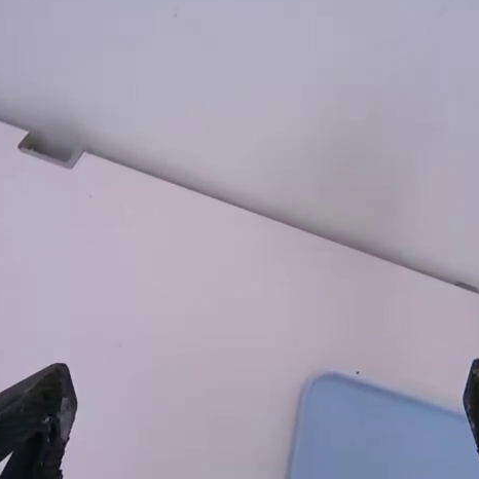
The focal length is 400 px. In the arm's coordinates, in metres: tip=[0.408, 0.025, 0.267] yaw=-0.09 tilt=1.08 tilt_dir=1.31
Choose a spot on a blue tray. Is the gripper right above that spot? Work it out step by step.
Blue tray: at (380, 429)
Spot straight below the gripper: (162, 475)
Offset right in the image ≈ 0.214 m
Offset up in the image ≈ 0.046 m
Image right, in the arm's axes = (cos(yaw), sin(yaw)) = (cos(-0.09), sin(-0.09)) = (0.996, -0.090)
Image up, in the arm's axes = (-sin(yaw), cos(yaw)) = (0.090, 0.996)
Move = offset right × image right + offset up × image up = 0.214 × (0.996, -0.090) + 0.046 × (0.090, 0.996) = (0.217, 0.027) m
Goal = tip + move = (0.408, 0.025) + (0.217, 0.027) = (0.625, 0.052) m
Length of the move = √(0.217² + 0.027²) = 0.219 m
Lined up (within 0.02 m)? 0.219 ≥ 0.02, so no
